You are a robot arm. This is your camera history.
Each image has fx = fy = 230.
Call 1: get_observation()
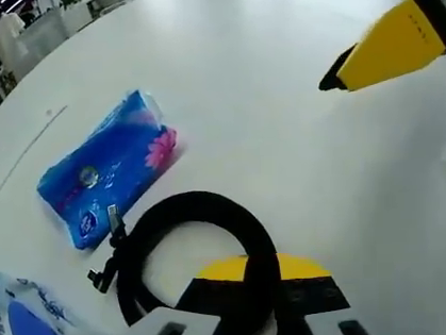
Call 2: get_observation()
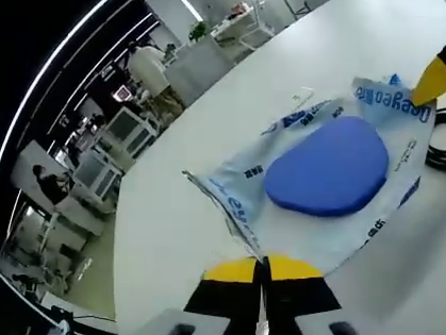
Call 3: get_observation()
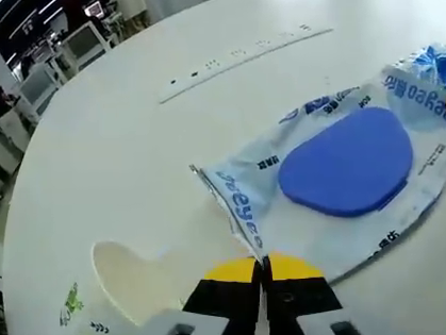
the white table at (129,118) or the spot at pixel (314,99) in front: The spot at pixel (314,99).
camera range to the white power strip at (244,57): 0.29 meters.
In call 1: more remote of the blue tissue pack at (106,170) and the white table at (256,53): The white table.
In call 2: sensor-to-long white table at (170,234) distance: 0.49 meters.
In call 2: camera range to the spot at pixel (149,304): 0.39 meters.
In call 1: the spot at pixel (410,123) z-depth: 0.16 meters.
